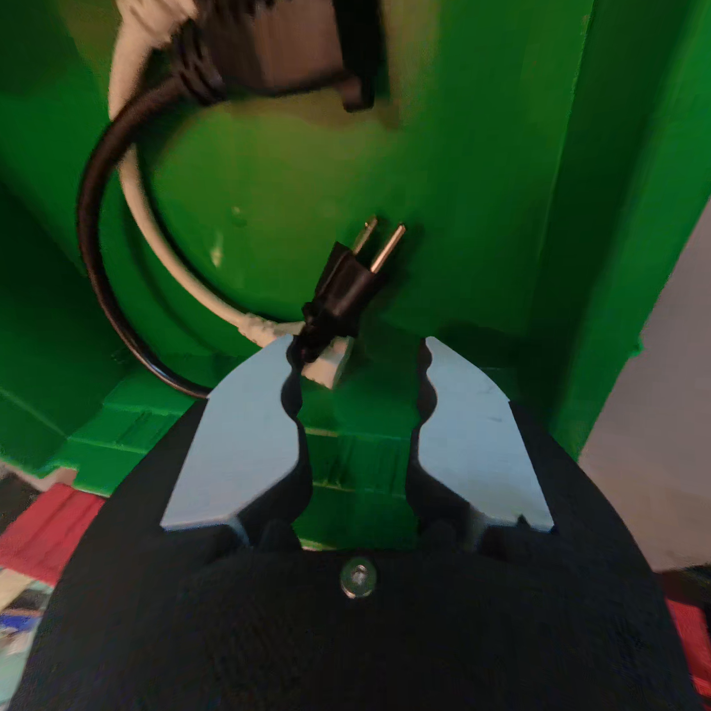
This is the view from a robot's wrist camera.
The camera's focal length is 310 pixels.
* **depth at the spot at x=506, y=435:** 8 centimeters.
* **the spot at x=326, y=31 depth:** 8 centimeters.
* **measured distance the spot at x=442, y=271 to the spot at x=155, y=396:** 20 centimeters.
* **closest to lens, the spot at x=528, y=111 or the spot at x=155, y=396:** The spot at x=528, y=111.
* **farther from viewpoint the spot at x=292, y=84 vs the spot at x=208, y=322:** The spot at x=208, y=322.
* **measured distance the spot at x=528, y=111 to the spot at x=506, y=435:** 10 centimeters.
